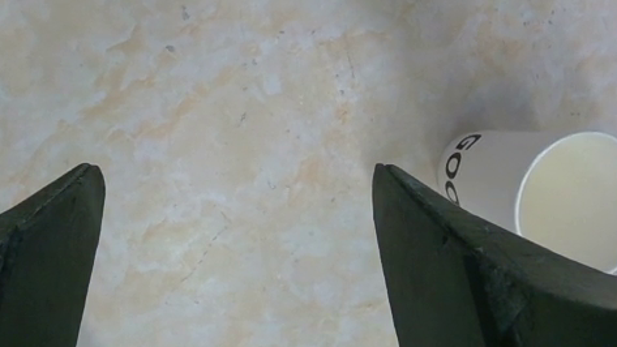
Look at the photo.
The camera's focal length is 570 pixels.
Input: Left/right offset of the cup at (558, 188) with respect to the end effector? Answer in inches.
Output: right by 9
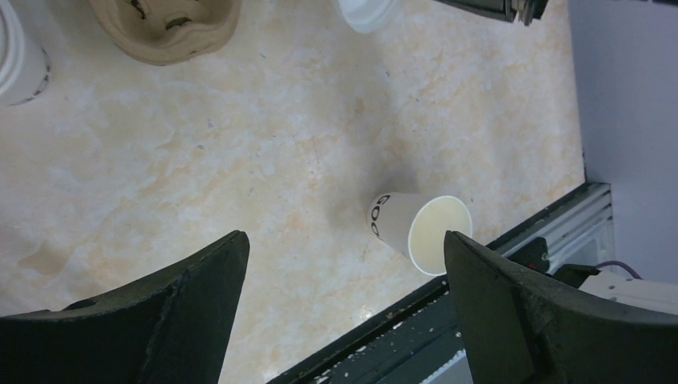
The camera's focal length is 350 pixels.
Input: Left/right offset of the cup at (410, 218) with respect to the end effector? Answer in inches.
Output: right by 3
